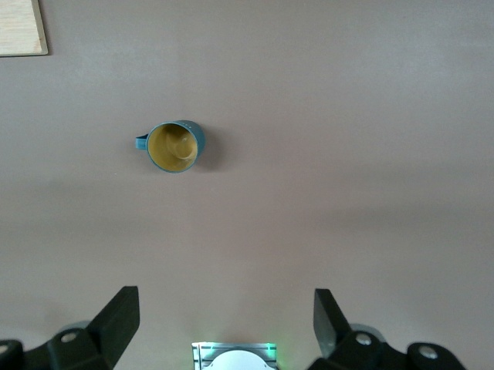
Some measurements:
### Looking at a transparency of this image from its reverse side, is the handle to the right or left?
right

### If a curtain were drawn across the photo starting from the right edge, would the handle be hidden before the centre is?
no

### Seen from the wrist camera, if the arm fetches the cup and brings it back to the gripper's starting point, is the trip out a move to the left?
yes

